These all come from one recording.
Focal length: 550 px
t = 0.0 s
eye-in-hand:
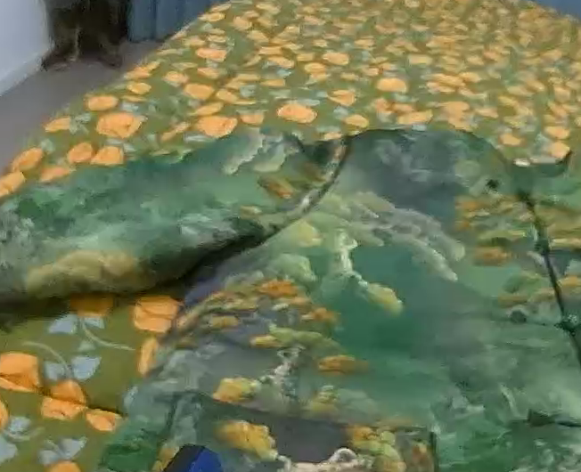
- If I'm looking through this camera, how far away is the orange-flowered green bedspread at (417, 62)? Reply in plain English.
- The orange-flowered green bedspread at (417, 62) sits 900 mm from the camera.
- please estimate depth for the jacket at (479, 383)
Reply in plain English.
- Seen from the camera, the jacket at (479, 383) lies at a depth of 297 mm.
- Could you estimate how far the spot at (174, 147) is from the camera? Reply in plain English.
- From the viewpoint of this photo, the spot at (174, 147) is 576 mm away.
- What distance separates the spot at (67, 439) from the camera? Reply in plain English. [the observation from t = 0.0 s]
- The depth of the spot at (67, 439) is 296 mm.
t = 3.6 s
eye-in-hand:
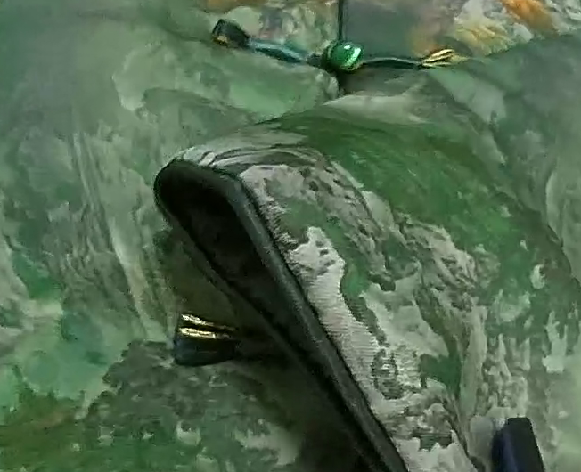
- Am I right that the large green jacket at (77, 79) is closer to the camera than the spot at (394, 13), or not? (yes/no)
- Yes.
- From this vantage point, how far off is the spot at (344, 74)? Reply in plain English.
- From the viewpoint of this photo, the spot at (344, 74) is 171 mm away.
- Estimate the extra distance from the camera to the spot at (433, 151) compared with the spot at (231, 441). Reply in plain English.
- The offset in depth of the spot at (433, 151) relative to the spot at (231, 441) is 23 mm.
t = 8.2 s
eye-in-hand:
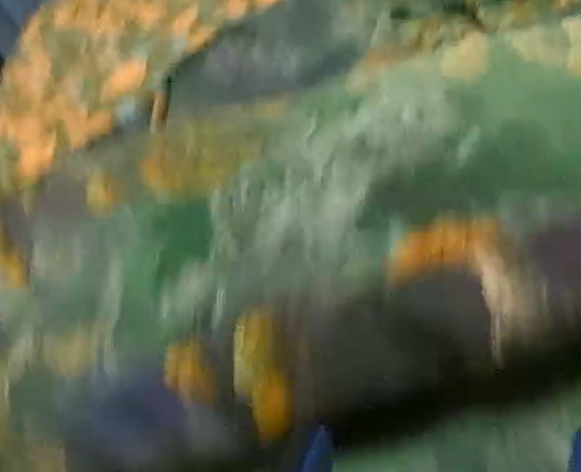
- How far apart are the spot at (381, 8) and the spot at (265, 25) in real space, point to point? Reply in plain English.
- The segment joining the spot at (381, 8) and the spot at (265, 25) has a length of 78 mm.
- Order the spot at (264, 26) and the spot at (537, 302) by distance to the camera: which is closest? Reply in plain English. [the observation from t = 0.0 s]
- Depth-wise, of the spot at (264, 26) and the spot at (537, 302), the nearer is the spot at (537, 302).
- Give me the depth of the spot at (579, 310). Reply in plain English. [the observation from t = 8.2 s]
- Measured from the camera, the spot at (579, 310) is 124 mm away.
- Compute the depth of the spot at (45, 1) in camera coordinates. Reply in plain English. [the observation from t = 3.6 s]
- The depth of the spot at (45, 1) is 151 mm.
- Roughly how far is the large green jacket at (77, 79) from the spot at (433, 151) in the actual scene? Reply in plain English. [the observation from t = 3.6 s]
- Measured point to point, the large green jacket at (77, 79) and the spot at (433, 151) are 99 mm apart.
